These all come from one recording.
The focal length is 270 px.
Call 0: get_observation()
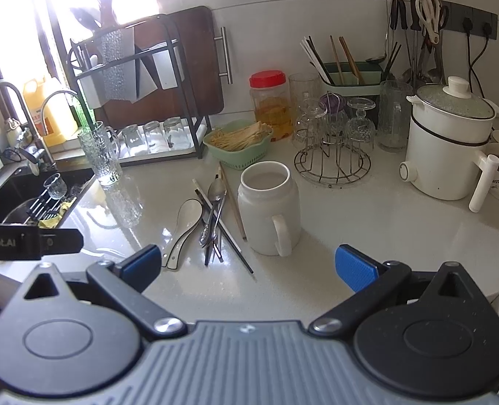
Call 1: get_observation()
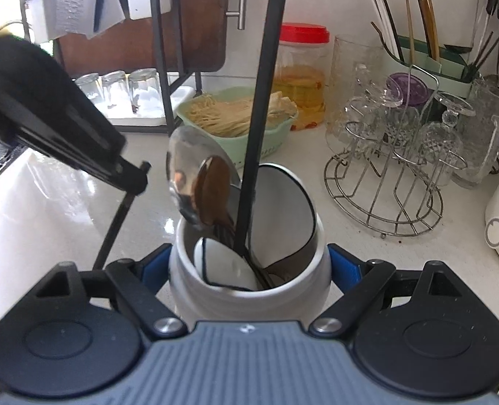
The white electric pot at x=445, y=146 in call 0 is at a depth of 35.9 cm.
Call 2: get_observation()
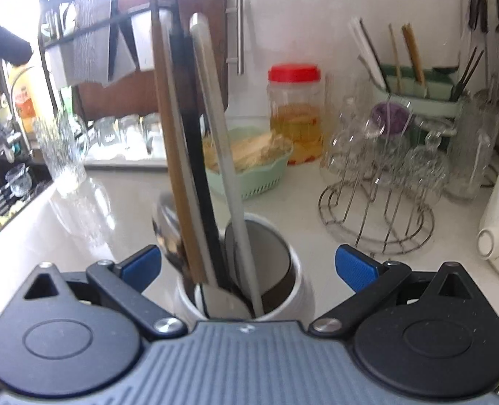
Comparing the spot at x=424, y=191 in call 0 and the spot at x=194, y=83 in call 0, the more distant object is the spot at x=194, y=83 in call 0.
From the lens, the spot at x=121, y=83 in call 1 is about 41.8 cm away.
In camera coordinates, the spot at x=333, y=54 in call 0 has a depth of 61.2 cm.
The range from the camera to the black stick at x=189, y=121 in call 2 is 11.2 cm.
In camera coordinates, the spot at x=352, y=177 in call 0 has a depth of 52.4 cm.
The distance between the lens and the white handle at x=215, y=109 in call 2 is 11.8 cm.
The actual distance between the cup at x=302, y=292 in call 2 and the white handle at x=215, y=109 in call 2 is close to 10.0 cm.
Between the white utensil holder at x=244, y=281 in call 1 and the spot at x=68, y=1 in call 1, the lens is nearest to the white utensil holder at x=244, y=281 in call 1.
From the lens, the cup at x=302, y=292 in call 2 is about 13.2 cm away.
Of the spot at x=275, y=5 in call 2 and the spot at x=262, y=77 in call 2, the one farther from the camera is the spot at x=262, y=77 in call 2.
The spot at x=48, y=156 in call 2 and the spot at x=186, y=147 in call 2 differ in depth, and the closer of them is the spot at x=186, y=147 in call 2.
